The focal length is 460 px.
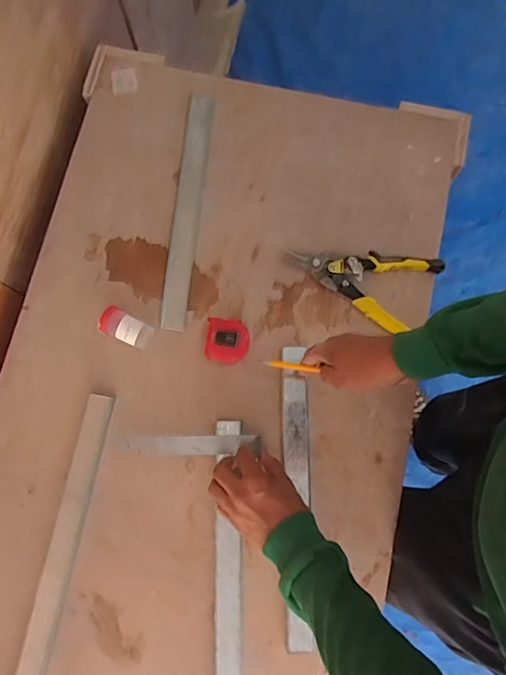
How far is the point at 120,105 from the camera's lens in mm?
745

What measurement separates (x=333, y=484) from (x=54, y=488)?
1.292 ft

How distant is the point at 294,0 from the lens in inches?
59.55

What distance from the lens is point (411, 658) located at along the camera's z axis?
0.407 metres

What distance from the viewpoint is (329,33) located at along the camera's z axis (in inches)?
59.88

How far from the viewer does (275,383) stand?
2.171ft

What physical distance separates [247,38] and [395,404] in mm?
1433

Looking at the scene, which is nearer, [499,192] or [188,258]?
[188,258]

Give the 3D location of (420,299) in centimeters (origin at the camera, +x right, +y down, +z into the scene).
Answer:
(24.8, -5.7, 68.1)

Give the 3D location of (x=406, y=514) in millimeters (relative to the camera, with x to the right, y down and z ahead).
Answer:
(210, 241, 627)

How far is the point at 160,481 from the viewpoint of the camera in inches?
25.13

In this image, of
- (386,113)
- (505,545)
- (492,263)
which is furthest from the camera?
(492,263)

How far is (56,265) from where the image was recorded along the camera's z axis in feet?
2.283

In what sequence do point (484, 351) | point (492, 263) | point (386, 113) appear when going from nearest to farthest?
1. point (484, 351)
2. point (386, 113)
3. point (492, 263)

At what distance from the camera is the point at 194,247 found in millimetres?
698

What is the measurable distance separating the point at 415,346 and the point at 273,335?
25.5 cm

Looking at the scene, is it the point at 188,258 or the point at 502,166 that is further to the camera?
the point at 502,166

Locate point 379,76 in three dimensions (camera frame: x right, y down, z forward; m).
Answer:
(0.417, -0.862, 1.519)

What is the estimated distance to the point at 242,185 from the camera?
2.355 feet

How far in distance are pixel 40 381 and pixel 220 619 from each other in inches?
16.17

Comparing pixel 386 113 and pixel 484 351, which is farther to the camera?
pixel 386 113

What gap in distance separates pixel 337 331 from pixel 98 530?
43.1cm

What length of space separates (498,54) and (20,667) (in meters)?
1.930
